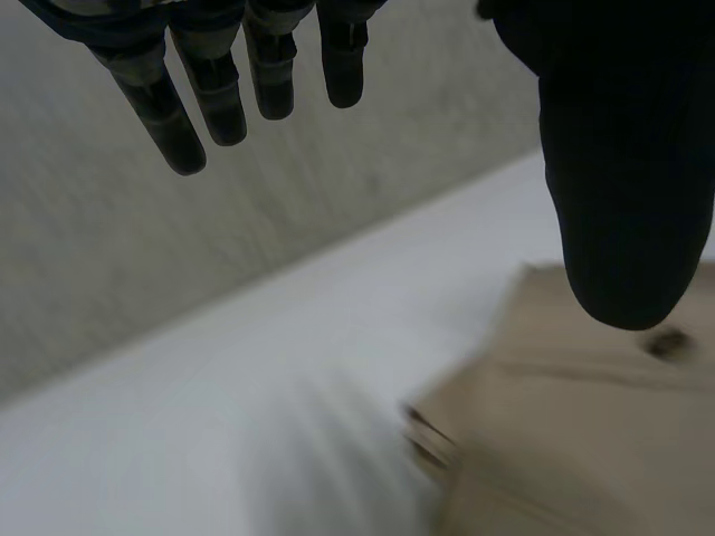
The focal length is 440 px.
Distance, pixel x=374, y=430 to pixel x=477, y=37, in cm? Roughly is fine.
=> 74cm
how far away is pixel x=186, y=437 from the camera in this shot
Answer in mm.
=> 366mm
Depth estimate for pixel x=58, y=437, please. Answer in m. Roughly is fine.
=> 0.44m
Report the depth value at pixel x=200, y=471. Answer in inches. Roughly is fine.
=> 13in
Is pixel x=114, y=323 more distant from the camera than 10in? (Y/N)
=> Y
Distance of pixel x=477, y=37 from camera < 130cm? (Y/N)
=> Y
